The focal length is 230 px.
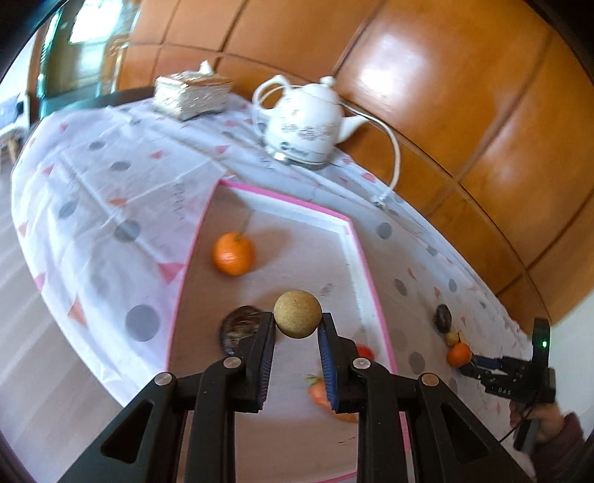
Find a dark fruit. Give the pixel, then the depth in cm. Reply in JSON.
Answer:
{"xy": [237, 328], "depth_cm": 15.7}

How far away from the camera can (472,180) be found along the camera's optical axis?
412 millimetres

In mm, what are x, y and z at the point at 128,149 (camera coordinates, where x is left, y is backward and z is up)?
(276, -270, 181)

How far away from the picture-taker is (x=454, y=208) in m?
0.475

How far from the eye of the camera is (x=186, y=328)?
0.161 m

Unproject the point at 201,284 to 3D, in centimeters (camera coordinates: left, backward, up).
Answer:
(8.4, -19.2, -2.3)

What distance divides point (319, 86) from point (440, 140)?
0.305 meters

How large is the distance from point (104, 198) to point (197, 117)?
0.350 m

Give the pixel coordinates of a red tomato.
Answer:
[364,350]

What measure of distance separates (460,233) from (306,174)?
44.2cm

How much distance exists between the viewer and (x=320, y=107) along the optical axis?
14.11 inches

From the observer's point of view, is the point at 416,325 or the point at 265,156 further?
the point at 265,156

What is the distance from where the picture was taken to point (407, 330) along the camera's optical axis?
0.270 m

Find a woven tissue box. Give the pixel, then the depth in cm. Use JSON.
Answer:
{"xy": [191, 94], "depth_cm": 36.2}

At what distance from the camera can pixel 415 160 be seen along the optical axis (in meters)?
0.462

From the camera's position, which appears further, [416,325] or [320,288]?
[416,325]

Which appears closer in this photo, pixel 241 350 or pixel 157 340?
pixel 241 350

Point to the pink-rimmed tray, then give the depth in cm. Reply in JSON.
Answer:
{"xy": [356, 256], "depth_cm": 28.1}

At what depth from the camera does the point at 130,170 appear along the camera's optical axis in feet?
0.800

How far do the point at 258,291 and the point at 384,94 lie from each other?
51.9 centimetres

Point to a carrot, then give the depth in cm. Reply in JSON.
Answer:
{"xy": [319, 394], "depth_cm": 15.4}

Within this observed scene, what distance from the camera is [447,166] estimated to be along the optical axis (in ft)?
1.410

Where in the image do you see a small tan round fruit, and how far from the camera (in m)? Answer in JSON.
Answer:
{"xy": [297, 314], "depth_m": 0.108}
